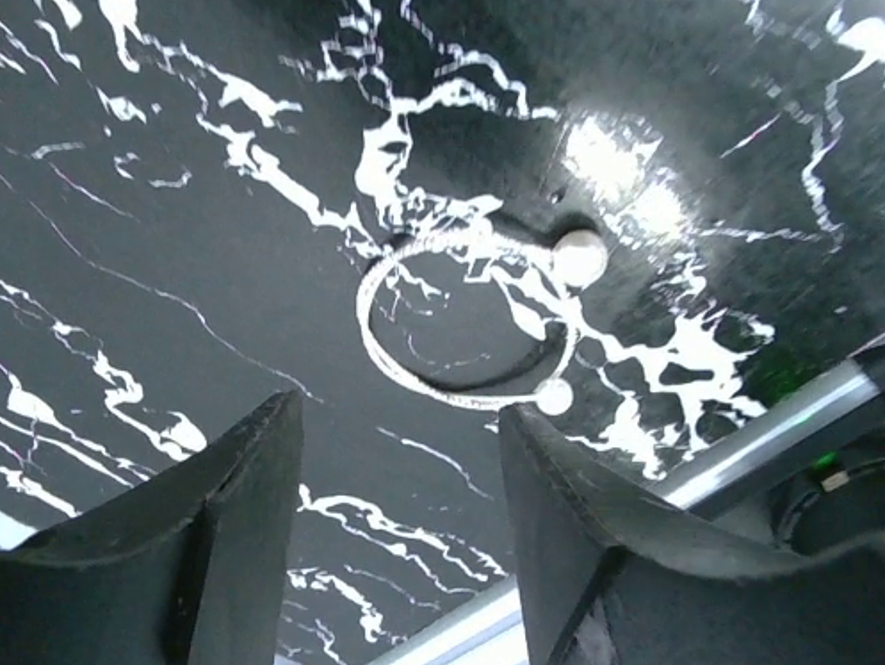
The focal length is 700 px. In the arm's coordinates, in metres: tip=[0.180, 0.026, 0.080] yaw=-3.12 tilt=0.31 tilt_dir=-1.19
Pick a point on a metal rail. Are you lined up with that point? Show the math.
Metal rail: at (839, 389)
Spot straight below the gripper: (435, 255)
Error right in the picture ≈ 0.132 m
Error up in the picture ≈ -0.041 m
Picture right, in the arm's axes = (cos(yaw), sin(yaw)) = (cos(-3.12), sin(-3.12)) = (-1.000, -0.022)
Picture up, in the arm's axes = (-sin(yaw), cos(yaw)) = (0.022, -1.000)
Move = error right × picture right + error up × picture up = 0.132 × (-1.000, -0.022) + (-0.041) × (0.022, -1.000) = (-0.133, 0.038) m
Goal = tip + move = (0.180, 0.026) + (-0.133, 0.038) = (0.047, 0.064) m
Distance to move = √((-0.133)² + 0.038²) = 0.138 m
Lined up (within 0.02 m)? 0.138 ≥ 0.02, so no
